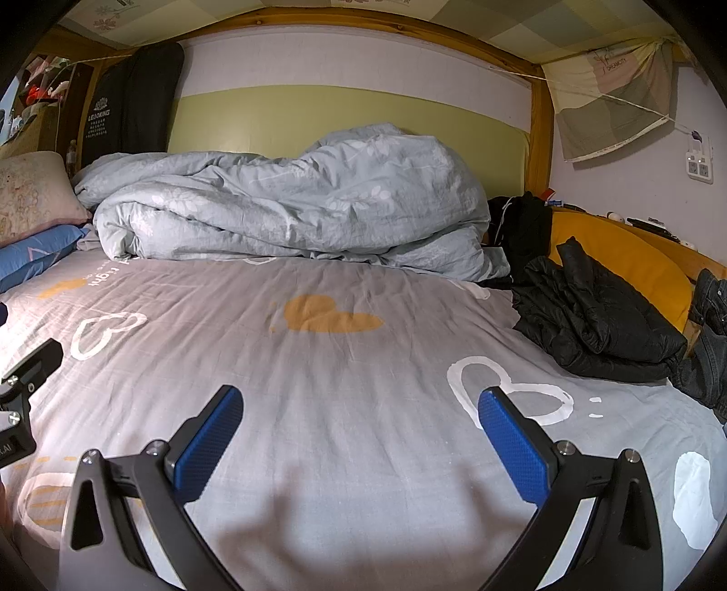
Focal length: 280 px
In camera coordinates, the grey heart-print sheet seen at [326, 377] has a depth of 0.256 metres.
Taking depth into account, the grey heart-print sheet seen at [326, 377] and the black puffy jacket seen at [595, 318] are 0.301 metres apart.
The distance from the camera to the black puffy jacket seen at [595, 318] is 0.232 metres.
